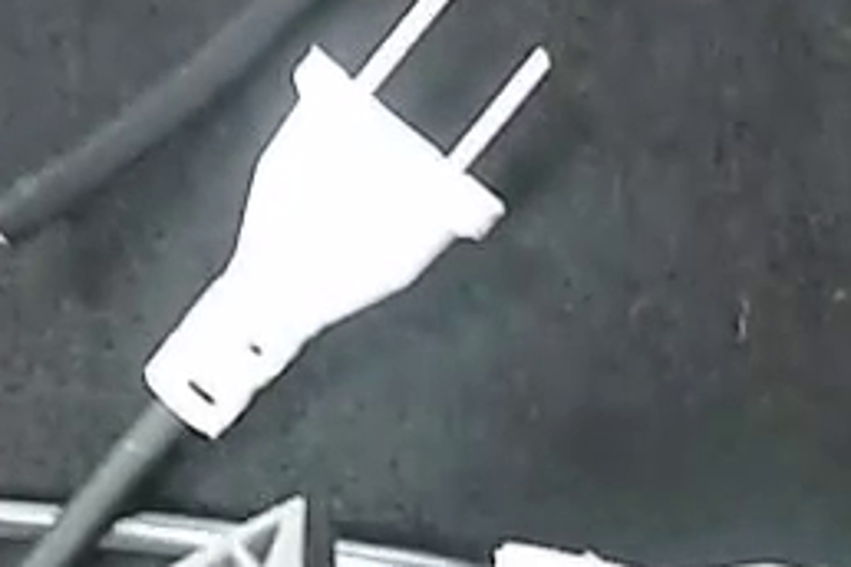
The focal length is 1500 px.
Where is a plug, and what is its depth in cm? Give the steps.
Position in the image: (361, 202)
Opposite edges: (257, 169), (434, 258)
Size in the image = √((434 − 257)² + (258 − 169)²) = 198 px
Real size ≈ 2.0 cm
Distance = focal length × real size / size in the image = 1500 × 2.0 / 198 = 15.2 cm
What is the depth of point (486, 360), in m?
0.155
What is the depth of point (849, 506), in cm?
14.9
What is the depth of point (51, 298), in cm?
16.1
